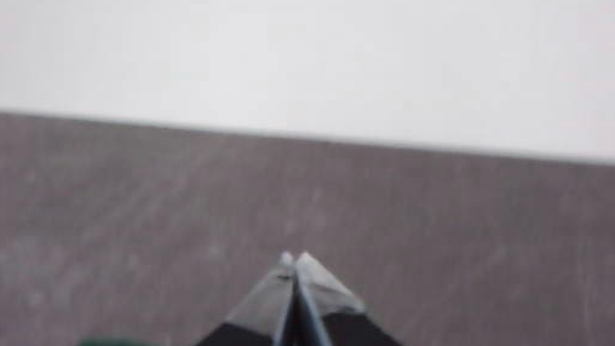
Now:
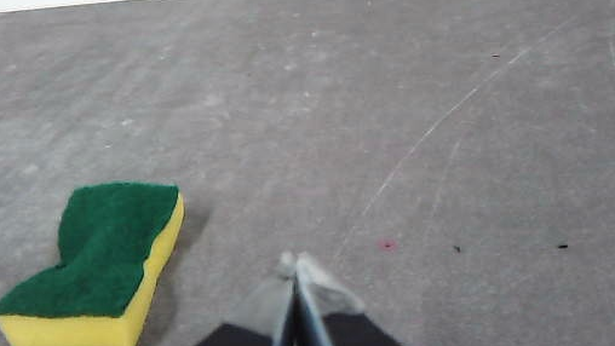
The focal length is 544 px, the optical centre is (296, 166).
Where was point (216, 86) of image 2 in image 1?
[221, 235]
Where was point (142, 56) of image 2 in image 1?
[155, 188]
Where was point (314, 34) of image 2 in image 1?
[316, 195]
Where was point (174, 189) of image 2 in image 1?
out of view
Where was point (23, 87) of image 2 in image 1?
[40, 203]
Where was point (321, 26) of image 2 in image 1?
[323, 187]
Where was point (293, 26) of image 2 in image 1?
[298, 182]
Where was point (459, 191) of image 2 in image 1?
out of view
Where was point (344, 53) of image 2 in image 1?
[341, 222]
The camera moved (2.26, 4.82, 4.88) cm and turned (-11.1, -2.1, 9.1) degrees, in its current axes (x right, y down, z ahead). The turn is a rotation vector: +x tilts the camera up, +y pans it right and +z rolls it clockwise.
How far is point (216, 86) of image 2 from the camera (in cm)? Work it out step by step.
Match in image 1: (221, 235)
Lens distortion: small
Corrected for the turn = (221, 235) rotated by (11.1, 2.1, -9.1) degrees = (245, 139)
Parallax in y = 139 - 86 = 53 px
Pixels from centre = 139 - 166 = -27 px
Depth = (focal length * move down - pixels from centre * move ahead) / parallax = (544 * 4.82 - (-27) * 4.88) / 53 = (2622.08 - (-131.76)) / 53 = 2753.84 / 53 = 52.0 cm
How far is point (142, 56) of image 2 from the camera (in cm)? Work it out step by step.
Match in image 1: (155, 188)
Lens distortion: small
Corrected for the turn = (155, 188) rotated by (11.1, 2.1, -9.1) degrees = (172, 103)
Parallax in y = 103 - 56 = 47 px
Pixels from centre = 103 - 166 = -63 px
Depth = (focal length * move down - pixels from centre * move ahead) / parallax = (544 * 4.82 - (-63) * 4.88) / 47 = (2622.08 - (-307.44)) / 47 = 2929.52 / 47 = 62.3 cm
